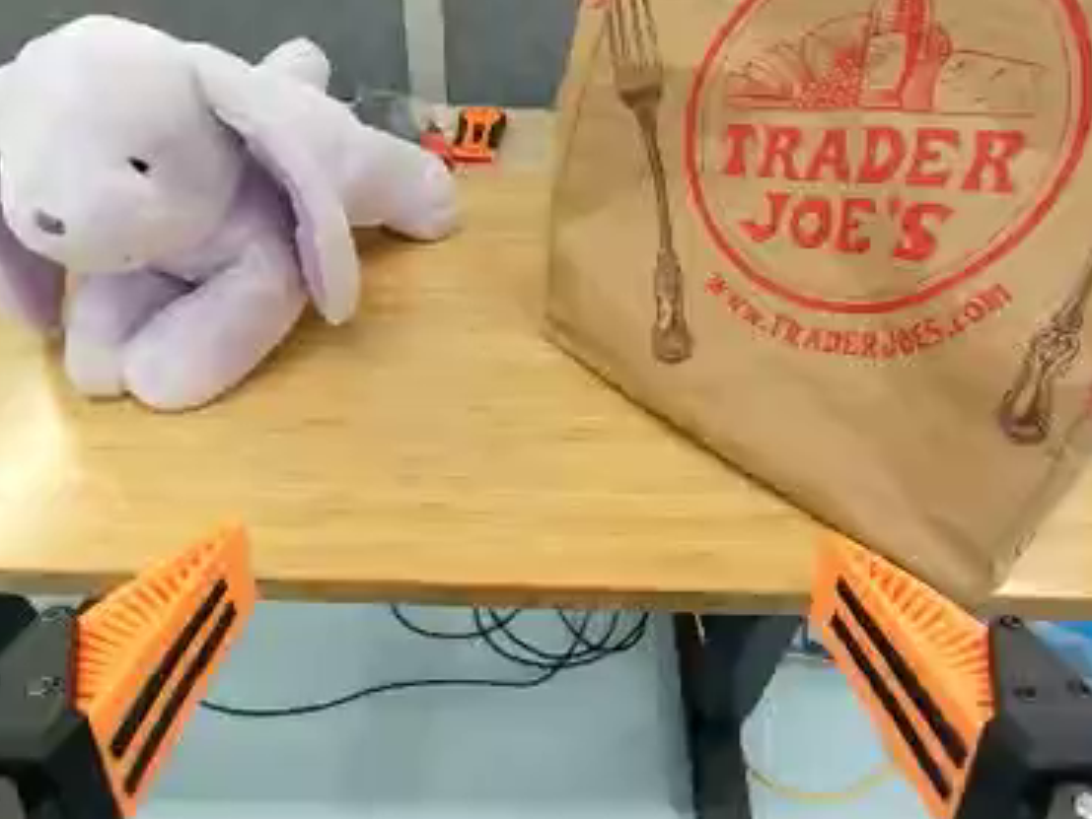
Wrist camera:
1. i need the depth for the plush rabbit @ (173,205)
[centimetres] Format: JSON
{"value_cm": 35.2}
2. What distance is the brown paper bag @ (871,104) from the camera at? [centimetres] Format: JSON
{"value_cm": 33.8}
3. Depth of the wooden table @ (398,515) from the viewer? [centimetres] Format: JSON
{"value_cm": 36.6}
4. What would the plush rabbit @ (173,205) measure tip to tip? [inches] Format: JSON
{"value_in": 10.6}
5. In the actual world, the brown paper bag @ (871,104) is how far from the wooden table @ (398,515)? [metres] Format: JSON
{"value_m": 0.310}
